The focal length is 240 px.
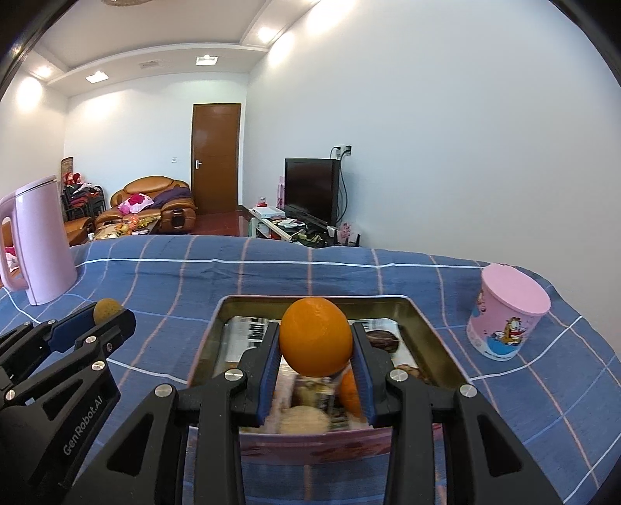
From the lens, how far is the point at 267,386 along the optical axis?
3.04 inches

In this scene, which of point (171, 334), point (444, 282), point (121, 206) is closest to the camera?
point (171, 334)

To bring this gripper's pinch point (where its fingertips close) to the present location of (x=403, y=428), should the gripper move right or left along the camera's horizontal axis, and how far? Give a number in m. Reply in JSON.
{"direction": "right", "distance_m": 0.024}

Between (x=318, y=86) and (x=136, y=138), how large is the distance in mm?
3267

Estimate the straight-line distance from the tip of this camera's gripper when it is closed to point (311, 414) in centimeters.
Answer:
5.7

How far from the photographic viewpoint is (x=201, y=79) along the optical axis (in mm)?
2862

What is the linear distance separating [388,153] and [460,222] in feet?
1.883

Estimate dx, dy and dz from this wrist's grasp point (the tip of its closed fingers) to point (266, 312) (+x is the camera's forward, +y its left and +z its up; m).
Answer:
(0.117, 0.051, -0.011)

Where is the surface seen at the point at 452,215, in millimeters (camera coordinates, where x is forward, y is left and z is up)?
(933, -632, 240)

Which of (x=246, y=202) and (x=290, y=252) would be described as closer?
(x=290, y=252)

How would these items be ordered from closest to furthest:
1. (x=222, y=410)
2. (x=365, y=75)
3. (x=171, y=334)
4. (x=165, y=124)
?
(x=222, y=410), (x=171, y=334), (x=365, y=75), (x=165, y=124)

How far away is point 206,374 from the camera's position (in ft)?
0.534

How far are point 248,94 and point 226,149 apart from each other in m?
1.099

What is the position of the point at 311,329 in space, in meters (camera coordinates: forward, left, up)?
(0.099, 0.001, -0.026)

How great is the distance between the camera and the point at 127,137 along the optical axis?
261.9 cm

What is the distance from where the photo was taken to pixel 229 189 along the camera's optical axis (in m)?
3.983

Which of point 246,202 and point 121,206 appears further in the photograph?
point 246,202

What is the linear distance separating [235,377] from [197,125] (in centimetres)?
447.9

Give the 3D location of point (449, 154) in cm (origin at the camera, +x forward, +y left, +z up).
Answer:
(87.2, -62.2, 52.1)

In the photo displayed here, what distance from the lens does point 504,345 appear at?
0.633 feet

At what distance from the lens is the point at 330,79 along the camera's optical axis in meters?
1.459

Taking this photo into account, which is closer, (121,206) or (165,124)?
(121,206)

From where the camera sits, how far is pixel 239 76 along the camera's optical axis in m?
3.168

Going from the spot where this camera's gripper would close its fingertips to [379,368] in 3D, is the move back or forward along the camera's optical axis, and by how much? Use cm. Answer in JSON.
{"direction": "back", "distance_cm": 4.8}

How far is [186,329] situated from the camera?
237mm

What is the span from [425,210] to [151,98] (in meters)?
4.456

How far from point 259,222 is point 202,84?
10.572ft
